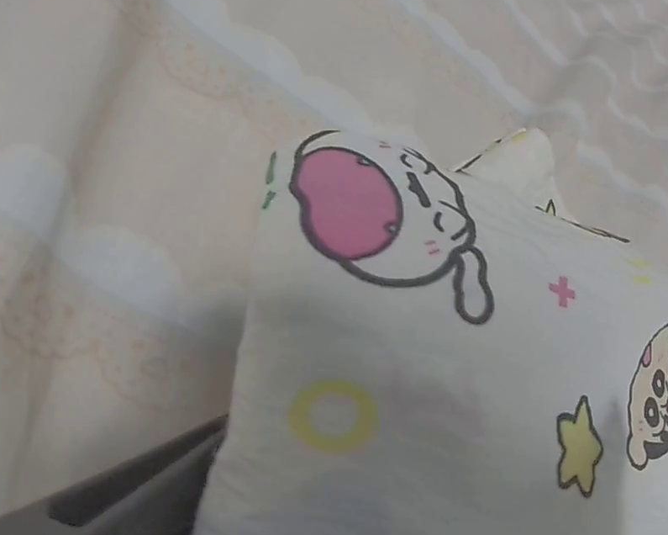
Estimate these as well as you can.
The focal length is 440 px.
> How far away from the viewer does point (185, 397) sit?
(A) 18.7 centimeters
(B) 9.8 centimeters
(B)
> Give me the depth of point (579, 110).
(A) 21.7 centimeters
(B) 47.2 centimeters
(A)
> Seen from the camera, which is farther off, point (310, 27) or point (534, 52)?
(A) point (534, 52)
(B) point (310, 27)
(A)
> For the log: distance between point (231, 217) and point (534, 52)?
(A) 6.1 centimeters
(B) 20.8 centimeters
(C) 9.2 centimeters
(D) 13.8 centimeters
(B)
